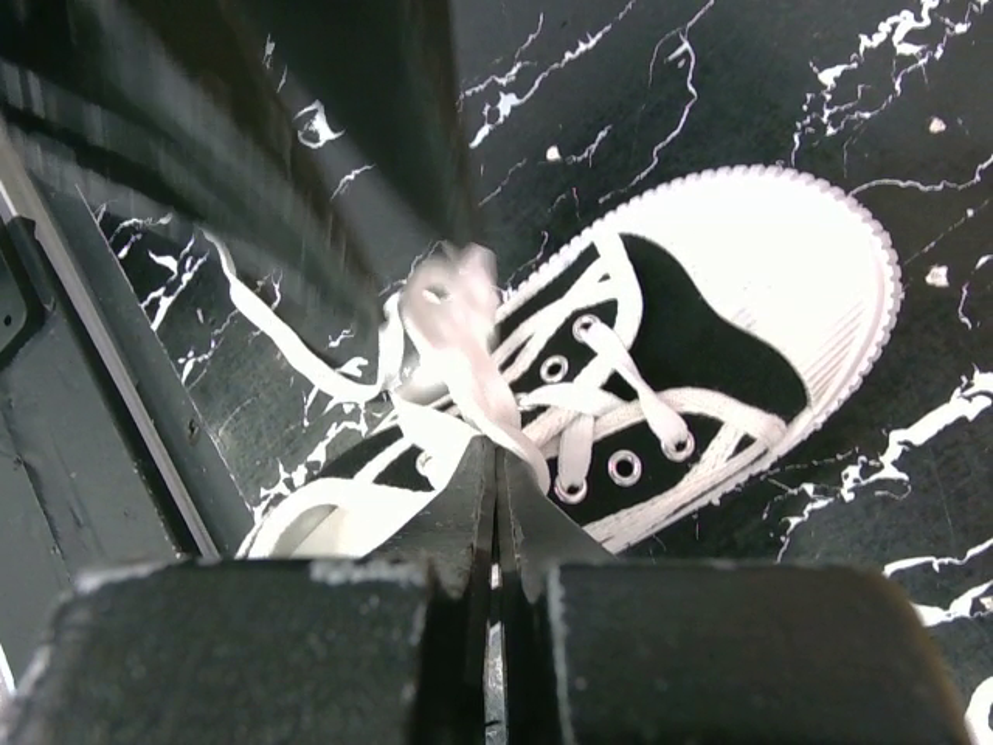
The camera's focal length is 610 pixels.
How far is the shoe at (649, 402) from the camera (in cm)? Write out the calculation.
Actual size ≈ 8.8 cm
Edges: (569, 243), (702, 507)
Apparent size = √((702 - 569)² + (507 - 243)²) = 296 px
Distance = focal length · actual size / apparent size = 610 · 8.8 / 296 = 18.1 cm
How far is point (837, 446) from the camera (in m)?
0.190
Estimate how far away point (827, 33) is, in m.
0.204
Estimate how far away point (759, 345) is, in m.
0.162
